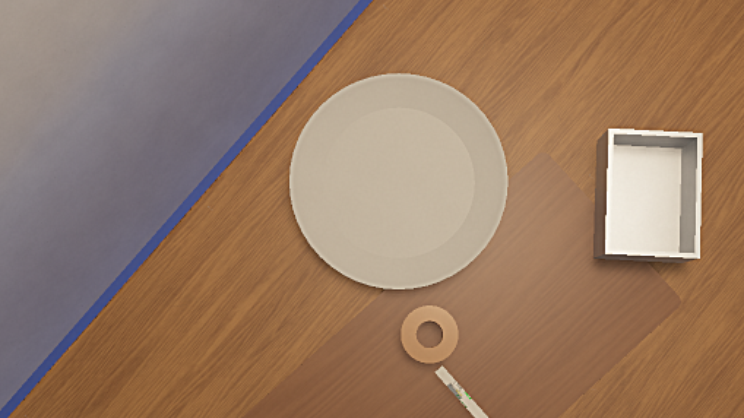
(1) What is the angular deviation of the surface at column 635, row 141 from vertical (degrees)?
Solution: 3
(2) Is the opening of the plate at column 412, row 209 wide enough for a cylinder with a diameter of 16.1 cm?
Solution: Yes.
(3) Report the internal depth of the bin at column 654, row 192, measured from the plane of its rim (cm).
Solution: 5.8
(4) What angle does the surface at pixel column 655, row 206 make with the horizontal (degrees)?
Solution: 0
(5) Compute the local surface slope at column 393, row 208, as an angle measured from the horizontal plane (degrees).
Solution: 0
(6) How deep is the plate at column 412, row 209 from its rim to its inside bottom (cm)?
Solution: 1.5
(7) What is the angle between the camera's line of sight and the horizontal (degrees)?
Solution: 82
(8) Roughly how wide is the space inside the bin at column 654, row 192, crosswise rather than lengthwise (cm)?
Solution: 9.7
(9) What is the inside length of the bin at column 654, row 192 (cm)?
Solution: 13.5
